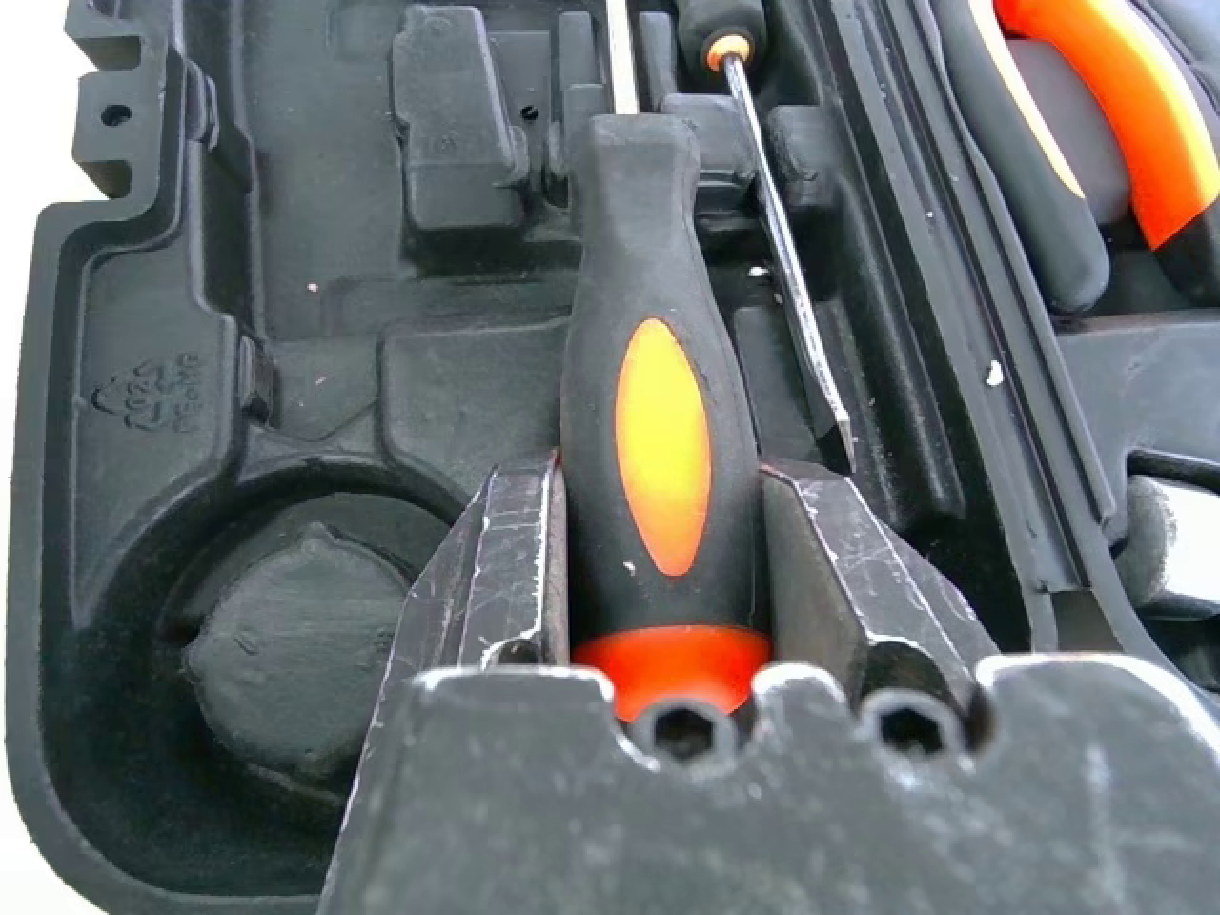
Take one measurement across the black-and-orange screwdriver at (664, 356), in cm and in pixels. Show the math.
Physical size ≈ 2.1 cm
Edge pixels: (565, 364), (732, 352)
Size in pixels = √((732 − 565)² + (364 − 352)²) = 167 px
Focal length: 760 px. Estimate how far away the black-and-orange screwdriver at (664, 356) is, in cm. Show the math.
Distance from the camera = focal length × physical size ÷ size in pixels = 760 × 2.1 ÷ 167 = 9.6 cm
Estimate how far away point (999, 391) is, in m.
0.119
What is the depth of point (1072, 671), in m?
0.051
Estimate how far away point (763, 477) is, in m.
0.092
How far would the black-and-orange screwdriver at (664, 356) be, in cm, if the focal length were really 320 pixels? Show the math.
Distance from the camera = focal length × physical size ÷ size in pixels = 320 × 2.1 ÷ 167 = 4.0 cm
